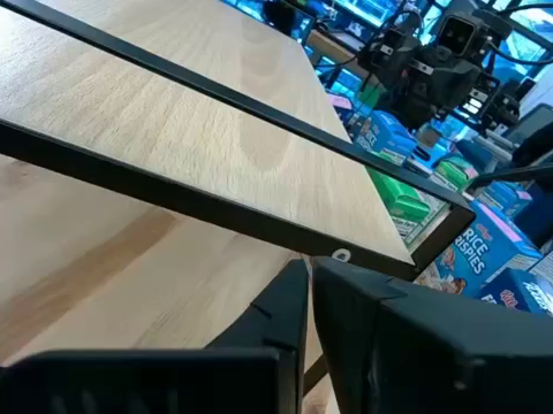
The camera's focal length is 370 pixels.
<question>Kindly provide the distance between the spot at (x=129, y=167) and the spot at (x=369, y=253).
(A) 6 inches
(B) 9 inches
(C) 13 inches
(D) 4 inches</question>
<answer>(D) 4 inches</answer>
<question>what depth is the spot at (x=410, y=268) at
(A) 5 inches
(B) 7 inches</question>
<answer>(B) 7 inches</answer>
<question>What's the z-distance of the spot at (x=129, y=167) from the camera?
(A) 2 inches
(B) 3 inches
(C) 5 inches</question>
<answer>(C) 5 inches</answer>
<question>Which of these is closer to the viewer: the spot at (x=451, y=388) or the spot at (x=369, y=253)?
(A) the spot at (x=369, y=253)
(B) the spot at (x=451, y=388)</question>
<answer>(B) the spot at (x=451, y=388)</answer>
<question>At what distance from the camera does the spot at (x=461, y=94) appear?
(A) 11 inches
(B) 92 inches
(C) 22 inches
(D) 45 inches</question>
<answer>(C) 22 inches</answer>
<question>Depth estimate for the spot at (x=15, y=52), please.
(A) 6 inches
(B) 10 inches</question>
<answer>(A) 6 inches</answer>
<question>Say the depth of the spot at (x=230, y=244).
(A) 28 inches
(B) 15 inches</question>
<answer>(B) 15 inches</answer>
